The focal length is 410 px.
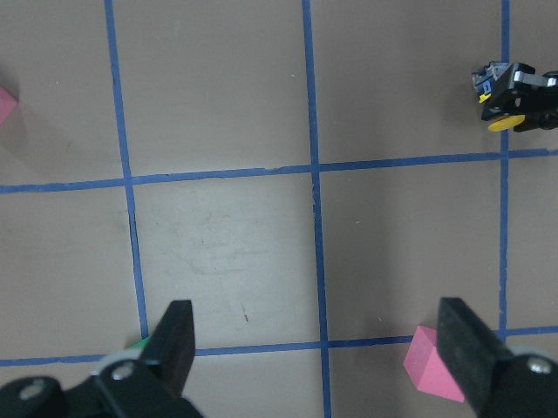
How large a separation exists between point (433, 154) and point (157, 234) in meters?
0.368

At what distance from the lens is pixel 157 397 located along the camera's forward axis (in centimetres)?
8.6

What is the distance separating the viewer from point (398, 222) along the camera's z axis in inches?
20.76

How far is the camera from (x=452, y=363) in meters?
0.131

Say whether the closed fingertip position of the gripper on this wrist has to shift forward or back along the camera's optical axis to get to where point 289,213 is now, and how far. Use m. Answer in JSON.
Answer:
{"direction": "forward", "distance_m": 0.366}

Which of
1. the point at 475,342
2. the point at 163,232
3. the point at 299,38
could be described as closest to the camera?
the point at 475,342

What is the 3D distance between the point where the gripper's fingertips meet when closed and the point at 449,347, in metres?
0.050

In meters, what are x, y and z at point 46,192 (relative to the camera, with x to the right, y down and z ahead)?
(-0.307, -0.019, 0.522)

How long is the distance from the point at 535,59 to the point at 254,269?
43.9 centimetres

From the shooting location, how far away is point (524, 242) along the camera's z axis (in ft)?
1.741

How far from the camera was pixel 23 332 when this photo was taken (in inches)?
21.54

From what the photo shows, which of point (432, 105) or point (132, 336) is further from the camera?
point (132, 336)

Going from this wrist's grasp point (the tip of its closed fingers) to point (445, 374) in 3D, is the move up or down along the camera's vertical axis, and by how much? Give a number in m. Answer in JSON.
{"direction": "down", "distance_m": 0.160}

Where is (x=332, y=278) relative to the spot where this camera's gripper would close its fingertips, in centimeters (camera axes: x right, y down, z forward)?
(5.0, 5.4, 37.8)

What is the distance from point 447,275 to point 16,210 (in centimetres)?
56.8

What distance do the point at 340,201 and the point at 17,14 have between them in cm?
45.8

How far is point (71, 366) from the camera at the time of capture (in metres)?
0.553

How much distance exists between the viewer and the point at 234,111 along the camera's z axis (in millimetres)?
508

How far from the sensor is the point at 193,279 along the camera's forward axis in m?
0.537

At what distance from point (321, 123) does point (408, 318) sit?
283 millimetres

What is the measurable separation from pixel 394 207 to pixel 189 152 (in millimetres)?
270

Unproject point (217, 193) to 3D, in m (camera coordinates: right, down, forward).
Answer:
(-0.088, -0.018, 0.522)

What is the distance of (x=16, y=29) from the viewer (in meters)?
0.494

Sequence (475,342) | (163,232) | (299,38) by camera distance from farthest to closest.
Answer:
(163,232) → (299,38) → (475,342)

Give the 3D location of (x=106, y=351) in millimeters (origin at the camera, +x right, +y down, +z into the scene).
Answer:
(-243, 195, 551)

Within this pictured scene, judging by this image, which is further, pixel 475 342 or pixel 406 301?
pixel 406 301
